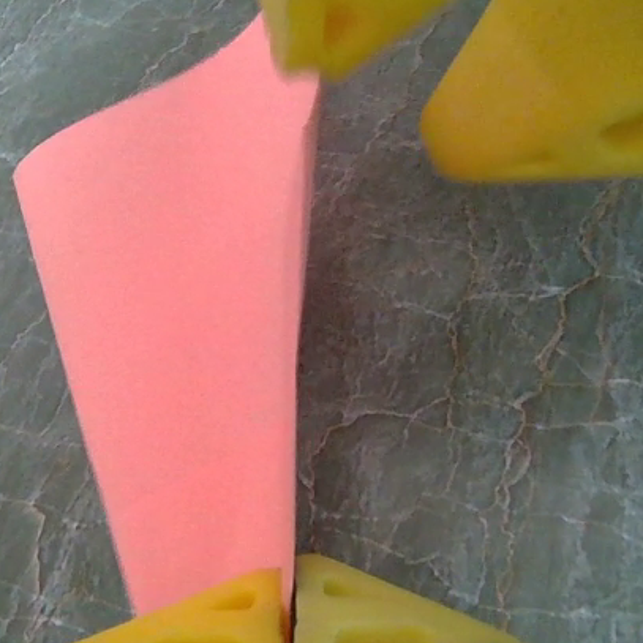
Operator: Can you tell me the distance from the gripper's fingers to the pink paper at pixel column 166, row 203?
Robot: About 101 mm.
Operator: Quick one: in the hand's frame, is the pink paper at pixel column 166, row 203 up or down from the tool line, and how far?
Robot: 40 mm up.
